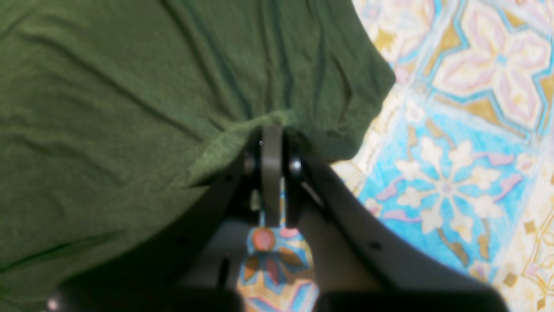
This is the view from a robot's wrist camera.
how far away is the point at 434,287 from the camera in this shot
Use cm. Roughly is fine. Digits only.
5

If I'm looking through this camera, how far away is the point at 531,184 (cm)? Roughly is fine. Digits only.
14

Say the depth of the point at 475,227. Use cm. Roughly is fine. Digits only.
14

